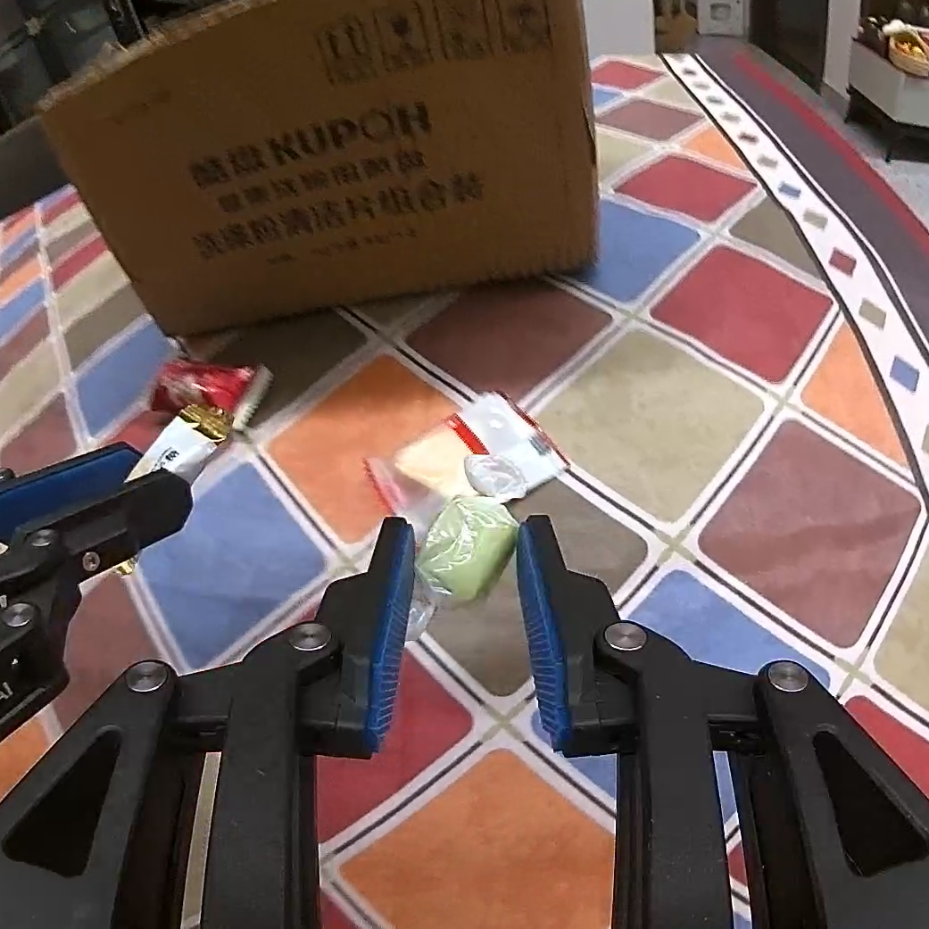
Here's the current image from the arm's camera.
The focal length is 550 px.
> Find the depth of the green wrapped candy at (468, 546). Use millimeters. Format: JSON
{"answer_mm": 113}
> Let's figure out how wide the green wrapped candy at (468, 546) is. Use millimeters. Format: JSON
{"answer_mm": 19}
